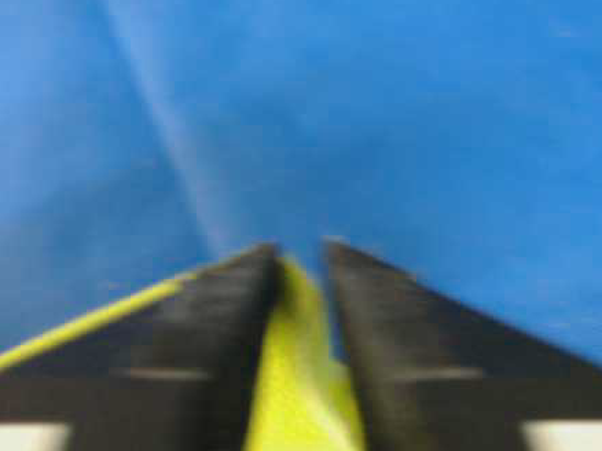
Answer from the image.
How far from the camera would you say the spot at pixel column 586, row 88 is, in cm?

27.7 cm from the camera.

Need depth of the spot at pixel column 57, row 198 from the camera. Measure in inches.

Roughly 10.5 in.

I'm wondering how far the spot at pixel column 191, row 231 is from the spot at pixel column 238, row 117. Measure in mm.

roughly 38 mm

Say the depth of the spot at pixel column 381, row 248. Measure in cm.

It's about 26.2 cm away.

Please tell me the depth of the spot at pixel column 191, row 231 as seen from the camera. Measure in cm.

That's 26.4 cm.

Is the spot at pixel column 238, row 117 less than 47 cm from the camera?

Yep.

